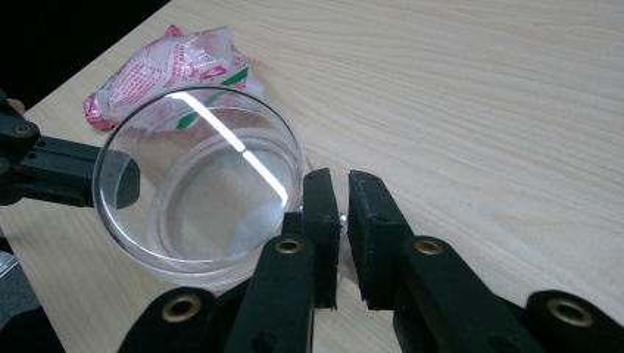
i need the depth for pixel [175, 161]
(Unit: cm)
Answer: approx. 14.0 centimetres
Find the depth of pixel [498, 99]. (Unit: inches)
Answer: approx. 9.7 inches
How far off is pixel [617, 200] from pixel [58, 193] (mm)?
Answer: approx. 293 millimetres
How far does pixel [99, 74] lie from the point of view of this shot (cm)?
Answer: approx. 40.5 centimetres
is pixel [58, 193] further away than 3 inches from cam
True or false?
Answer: true
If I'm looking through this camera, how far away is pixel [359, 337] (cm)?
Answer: approx. 18.4 centimetres
